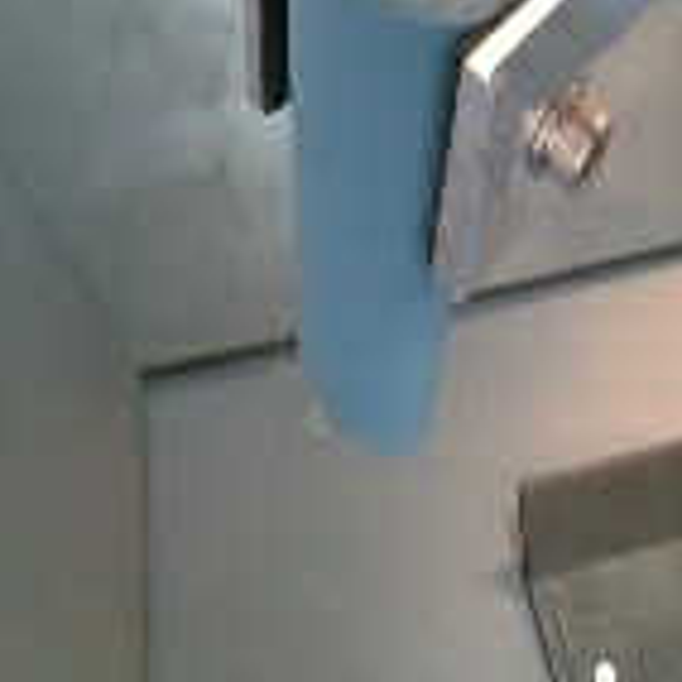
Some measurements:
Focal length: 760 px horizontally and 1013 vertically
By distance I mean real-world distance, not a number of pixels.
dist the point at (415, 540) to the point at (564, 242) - 18.2 centimeters.
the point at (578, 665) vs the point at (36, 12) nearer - The point at (578, 665).
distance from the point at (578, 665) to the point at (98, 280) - 31.9 centimeters.
